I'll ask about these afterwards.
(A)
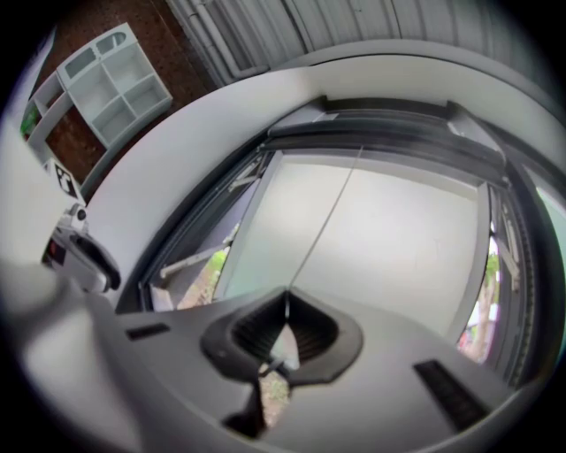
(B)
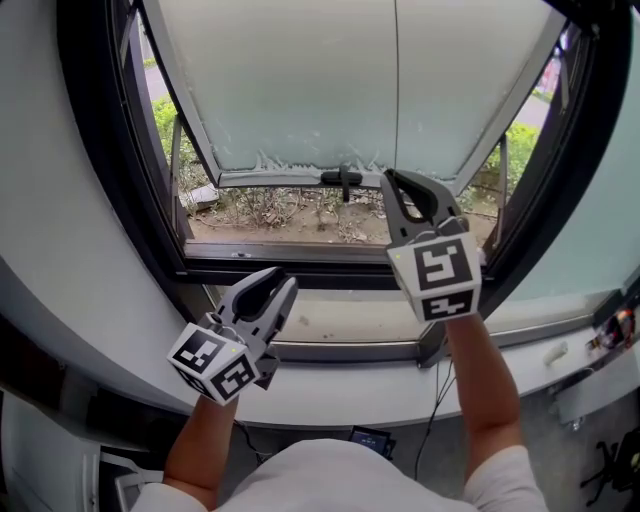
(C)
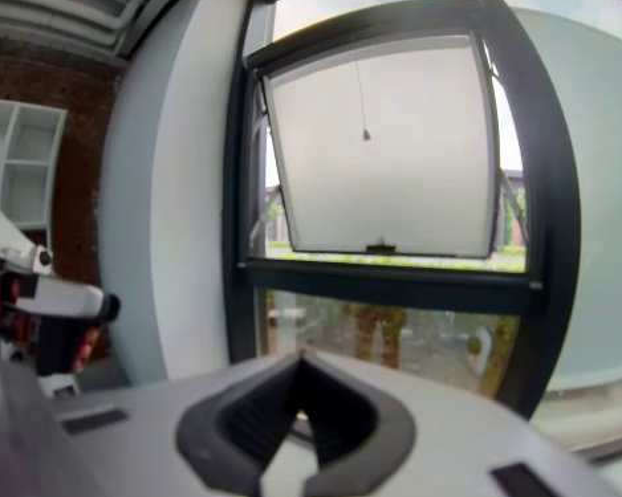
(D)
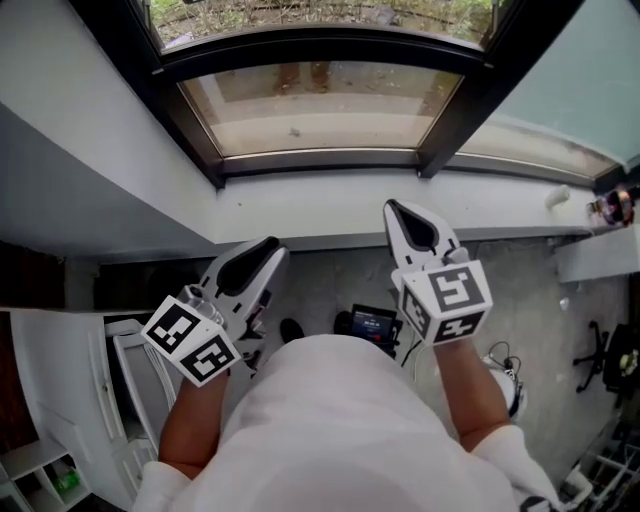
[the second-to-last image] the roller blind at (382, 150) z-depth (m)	0.656
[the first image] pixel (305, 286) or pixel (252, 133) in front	pixel (305, 286)
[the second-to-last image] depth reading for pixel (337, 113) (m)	0.671
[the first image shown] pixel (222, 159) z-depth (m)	0.481
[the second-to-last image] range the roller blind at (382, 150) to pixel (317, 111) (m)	0.294
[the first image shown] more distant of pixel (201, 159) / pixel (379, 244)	pixel (201, 159)
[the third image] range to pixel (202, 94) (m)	0.527
